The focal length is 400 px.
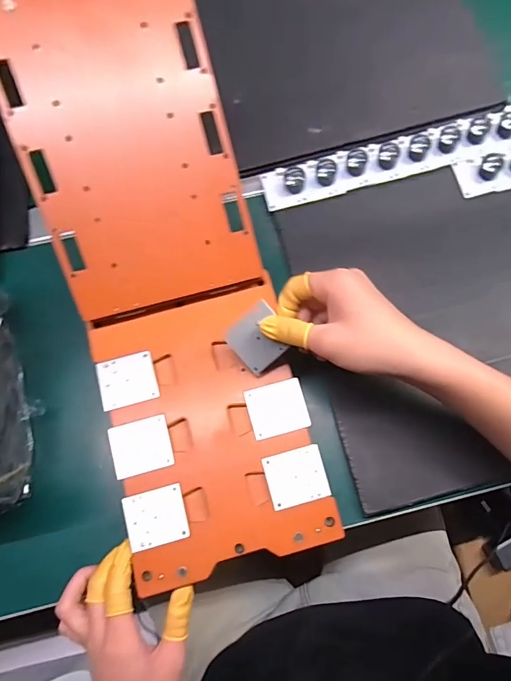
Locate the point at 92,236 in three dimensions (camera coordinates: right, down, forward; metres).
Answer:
(-0.131, -0.080, 0.362)

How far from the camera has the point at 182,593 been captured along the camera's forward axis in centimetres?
30.5

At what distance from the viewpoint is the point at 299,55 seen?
0.558 m

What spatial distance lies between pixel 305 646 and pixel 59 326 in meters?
0.434

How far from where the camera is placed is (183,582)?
30.1 centimetres

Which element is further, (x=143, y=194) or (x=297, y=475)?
(x=143, y=194)

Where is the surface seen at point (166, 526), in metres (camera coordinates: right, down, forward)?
(-0.071, 0.153, 0.316)

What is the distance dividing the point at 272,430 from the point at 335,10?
1.718 ft

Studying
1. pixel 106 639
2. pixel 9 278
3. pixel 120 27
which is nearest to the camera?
pixel 106 639

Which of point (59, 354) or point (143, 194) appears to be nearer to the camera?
point (143, 194)

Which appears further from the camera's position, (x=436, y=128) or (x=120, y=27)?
(x=436, y=128)

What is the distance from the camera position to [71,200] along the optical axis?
359mm

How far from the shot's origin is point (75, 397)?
0.424 m

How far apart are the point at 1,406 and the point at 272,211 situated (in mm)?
307

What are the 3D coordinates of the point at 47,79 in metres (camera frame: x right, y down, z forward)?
(-0.153, -0.189, 0.355)

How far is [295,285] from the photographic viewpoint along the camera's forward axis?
32.1 centimetres

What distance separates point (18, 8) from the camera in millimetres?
351

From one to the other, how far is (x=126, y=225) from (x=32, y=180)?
74 millimetres

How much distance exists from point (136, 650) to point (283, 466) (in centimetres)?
17.7

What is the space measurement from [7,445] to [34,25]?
0.317 meters

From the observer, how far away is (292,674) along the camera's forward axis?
1.248 feet

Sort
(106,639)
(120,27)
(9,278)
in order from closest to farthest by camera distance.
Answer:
(106,639) → (120,27) → (9,278)

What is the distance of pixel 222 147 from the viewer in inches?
14.17
